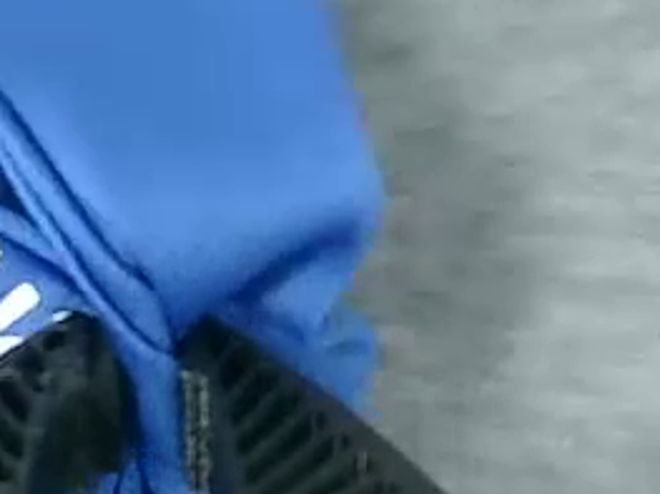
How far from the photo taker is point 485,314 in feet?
0.680

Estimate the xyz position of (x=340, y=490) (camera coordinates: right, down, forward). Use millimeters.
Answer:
(1, 22, 105)

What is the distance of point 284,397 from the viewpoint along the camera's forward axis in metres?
0.118

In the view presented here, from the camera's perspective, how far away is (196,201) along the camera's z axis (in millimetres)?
134

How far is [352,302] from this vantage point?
8.04 inches

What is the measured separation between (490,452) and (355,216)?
90 millimetres

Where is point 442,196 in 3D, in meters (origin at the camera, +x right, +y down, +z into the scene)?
(0.019, -0.009, 0.201)

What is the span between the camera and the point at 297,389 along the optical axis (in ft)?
0.389

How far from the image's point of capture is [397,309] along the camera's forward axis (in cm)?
20.5

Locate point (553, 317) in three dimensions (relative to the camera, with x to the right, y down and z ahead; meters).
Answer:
(0.039, 0.012, 0.208)

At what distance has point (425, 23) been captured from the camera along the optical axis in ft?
0.630

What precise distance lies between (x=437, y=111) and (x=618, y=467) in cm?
7.5

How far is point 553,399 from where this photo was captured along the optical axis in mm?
213

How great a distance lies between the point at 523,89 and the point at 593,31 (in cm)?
1.5

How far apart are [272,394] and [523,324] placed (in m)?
0.099

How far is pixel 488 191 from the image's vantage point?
0.201 m
